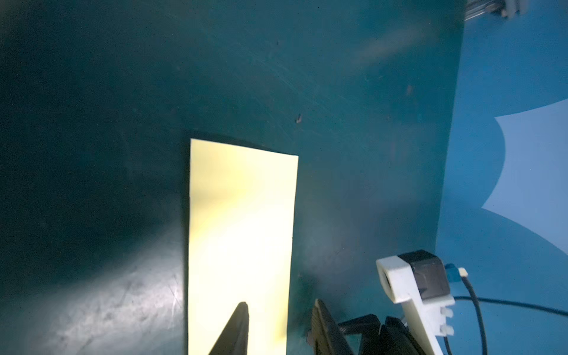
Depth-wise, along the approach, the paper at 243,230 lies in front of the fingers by 7 cm.
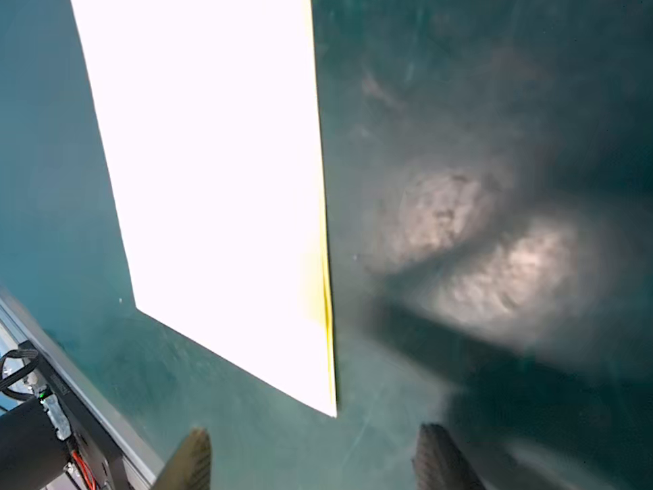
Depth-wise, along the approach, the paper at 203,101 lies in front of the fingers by 6 cm.
